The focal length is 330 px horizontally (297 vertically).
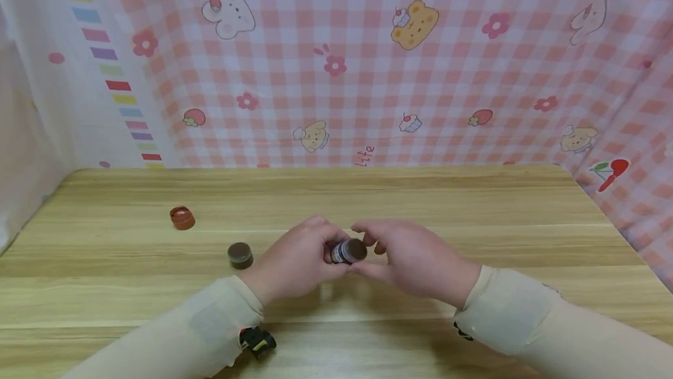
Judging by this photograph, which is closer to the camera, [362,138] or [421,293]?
[421,293]

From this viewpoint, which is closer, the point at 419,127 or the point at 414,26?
the point at 414,26

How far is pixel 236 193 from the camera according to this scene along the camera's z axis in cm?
62.3

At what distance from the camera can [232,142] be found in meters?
0.63

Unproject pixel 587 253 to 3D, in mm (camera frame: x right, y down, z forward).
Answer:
(404, 115, 528)

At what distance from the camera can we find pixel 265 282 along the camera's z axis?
1.147 feet

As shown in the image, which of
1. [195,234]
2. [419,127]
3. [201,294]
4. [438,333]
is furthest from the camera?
[419,127]

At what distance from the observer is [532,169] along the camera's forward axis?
0.69m

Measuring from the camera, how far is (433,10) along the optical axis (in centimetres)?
46.6

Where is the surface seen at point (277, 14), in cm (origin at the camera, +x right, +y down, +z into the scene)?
(-8.0, -26.3, 45.8)

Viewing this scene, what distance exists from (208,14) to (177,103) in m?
0.17

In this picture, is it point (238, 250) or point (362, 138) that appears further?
point (362, 138)

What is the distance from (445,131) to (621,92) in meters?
0.27

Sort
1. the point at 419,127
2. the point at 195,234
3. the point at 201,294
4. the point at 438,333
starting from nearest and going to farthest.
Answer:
the point at 201,294
the point at 438,333
the point at 195,234
the point at 419,127

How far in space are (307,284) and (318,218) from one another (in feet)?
0.34

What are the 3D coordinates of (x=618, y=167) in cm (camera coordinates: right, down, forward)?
(49.0, -4.3, 58.0)

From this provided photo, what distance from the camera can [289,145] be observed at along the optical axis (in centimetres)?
63.7

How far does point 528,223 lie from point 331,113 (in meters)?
0.41

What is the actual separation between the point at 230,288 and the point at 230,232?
0.751 ft

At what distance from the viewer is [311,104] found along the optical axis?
0.57 metres

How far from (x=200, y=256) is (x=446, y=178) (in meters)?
0.49

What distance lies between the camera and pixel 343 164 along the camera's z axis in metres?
0.67

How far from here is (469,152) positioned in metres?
0.67
